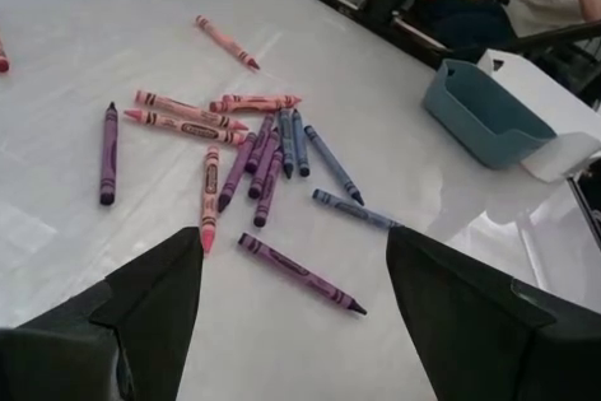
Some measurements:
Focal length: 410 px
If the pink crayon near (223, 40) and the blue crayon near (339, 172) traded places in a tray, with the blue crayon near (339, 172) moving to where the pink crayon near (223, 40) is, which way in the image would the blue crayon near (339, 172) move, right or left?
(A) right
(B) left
(B) left
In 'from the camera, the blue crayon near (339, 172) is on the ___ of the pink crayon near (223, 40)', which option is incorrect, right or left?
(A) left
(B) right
(A) left
